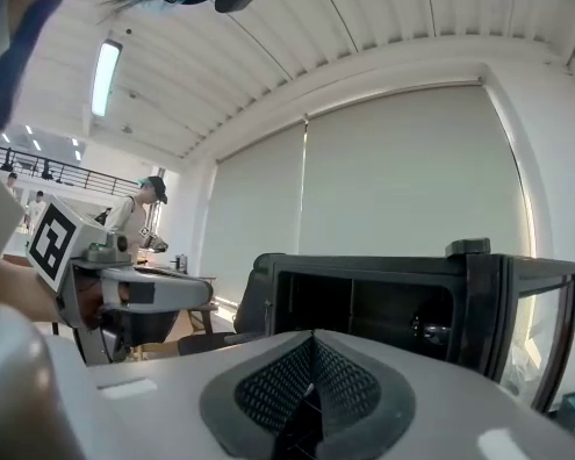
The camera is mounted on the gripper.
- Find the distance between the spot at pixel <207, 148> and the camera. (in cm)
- 258.8 cm
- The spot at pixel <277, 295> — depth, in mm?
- 369 mm
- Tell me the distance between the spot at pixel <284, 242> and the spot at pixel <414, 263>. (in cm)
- 143.4 cm
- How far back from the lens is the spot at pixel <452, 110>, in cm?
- 85.6 cm
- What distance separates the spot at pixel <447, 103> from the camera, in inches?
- 34.6 in
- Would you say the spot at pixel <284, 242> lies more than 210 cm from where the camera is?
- no
